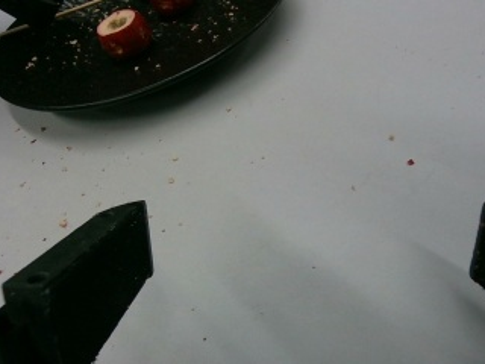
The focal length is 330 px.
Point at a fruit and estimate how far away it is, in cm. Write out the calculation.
Pixel: (121, 30)
Edge pixels: (102, 44), (146, 23)
Span in pixels = sqrt((146 - 102)**2 + (44 - 23)**2) = 49 px
Actual span ~ 2.9 cm
Distance = focal length * actual span / span in pixels = 330 * 2.9 / 49 = 19.5 cm
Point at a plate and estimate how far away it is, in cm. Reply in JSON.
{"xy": [111, 75], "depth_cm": 19.7}
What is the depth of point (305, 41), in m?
0.200
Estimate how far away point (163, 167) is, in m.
0.162
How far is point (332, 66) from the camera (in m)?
0.182
